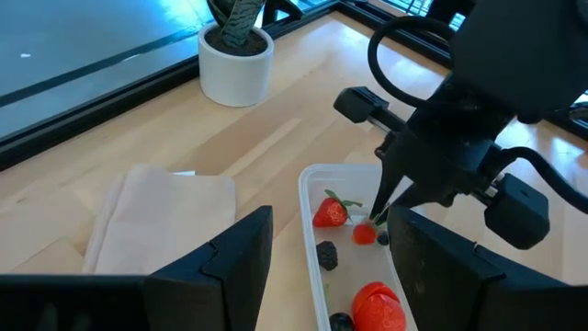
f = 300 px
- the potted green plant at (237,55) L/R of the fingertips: left
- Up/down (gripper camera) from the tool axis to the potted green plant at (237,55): up
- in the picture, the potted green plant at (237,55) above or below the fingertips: above
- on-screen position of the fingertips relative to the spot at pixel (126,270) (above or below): above
